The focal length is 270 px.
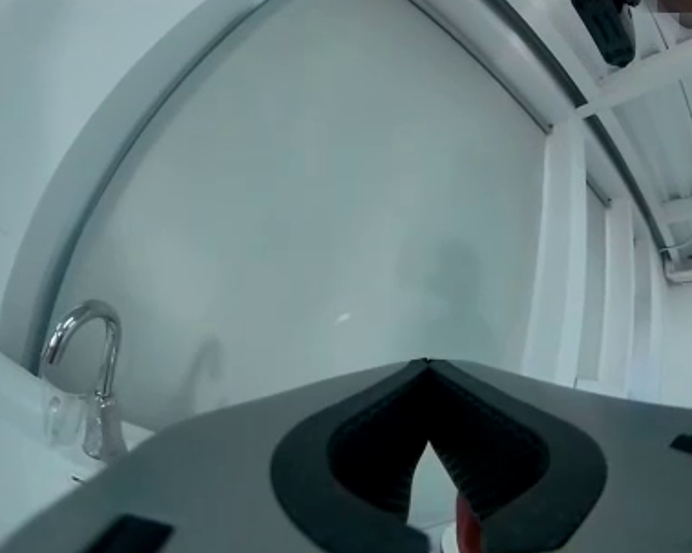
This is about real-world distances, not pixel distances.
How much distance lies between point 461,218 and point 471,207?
0.09 metres

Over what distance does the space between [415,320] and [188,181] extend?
72.9 cm

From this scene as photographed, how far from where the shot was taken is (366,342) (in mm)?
785

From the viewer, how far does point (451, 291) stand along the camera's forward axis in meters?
0.91

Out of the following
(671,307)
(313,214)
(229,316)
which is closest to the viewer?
(229,316)

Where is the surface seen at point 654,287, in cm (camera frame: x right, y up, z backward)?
(311.3, -26.6, -174.1)

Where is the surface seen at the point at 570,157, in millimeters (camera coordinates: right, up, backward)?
(1259, 663, -1127)

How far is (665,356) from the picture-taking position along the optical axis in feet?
6.61

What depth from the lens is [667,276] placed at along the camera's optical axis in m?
2.09

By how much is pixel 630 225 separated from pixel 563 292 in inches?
55.73

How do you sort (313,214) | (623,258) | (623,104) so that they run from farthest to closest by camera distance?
(623,258), (623,104), (313,214)

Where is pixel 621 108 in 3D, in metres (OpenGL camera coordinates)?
(1.879, 1.156, -1.066)

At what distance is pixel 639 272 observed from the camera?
5.894 feet

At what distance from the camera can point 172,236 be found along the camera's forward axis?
0.62 m

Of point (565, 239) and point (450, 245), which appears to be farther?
point (565, 239)

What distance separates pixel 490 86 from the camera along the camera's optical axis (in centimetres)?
108.8

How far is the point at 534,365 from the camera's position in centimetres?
104.7

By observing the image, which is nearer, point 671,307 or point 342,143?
point 342,143

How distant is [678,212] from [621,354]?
174.5 cm

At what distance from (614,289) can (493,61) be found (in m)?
1.89

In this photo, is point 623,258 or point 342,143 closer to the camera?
point 342,143

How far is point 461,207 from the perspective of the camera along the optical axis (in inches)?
37.41

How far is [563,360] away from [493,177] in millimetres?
900
